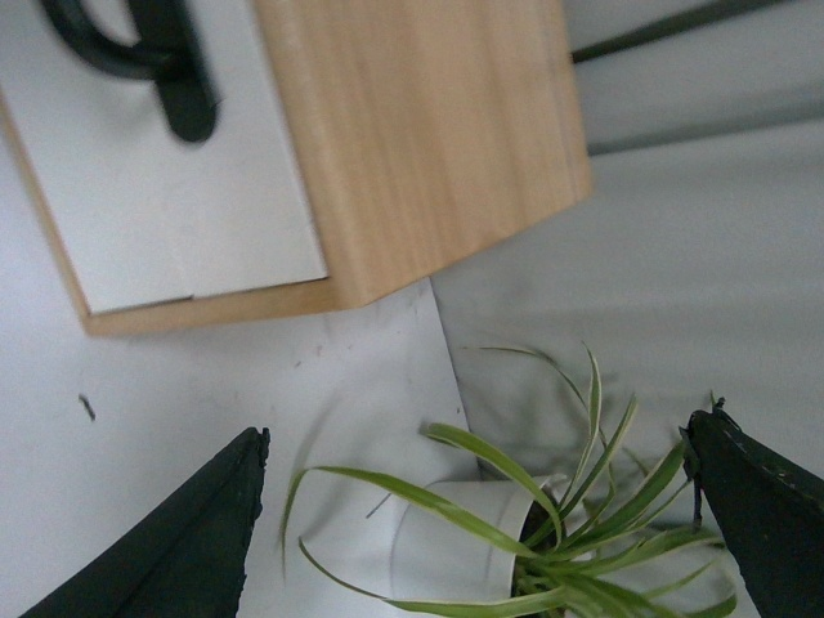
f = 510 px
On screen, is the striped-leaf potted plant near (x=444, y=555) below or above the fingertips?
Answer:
In the picture, the striped-leaf potted plant near (x=444, y=555) is below the fingertips.
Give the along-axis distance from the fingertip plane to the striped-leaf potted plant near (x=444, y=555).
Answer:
Around 19.6cm forward.
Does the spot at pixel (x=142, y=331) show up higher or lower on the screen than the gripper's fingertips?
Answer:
In the shot, the spot at pixel (x=142, y=331) appears higher than the gripper's fingertips.
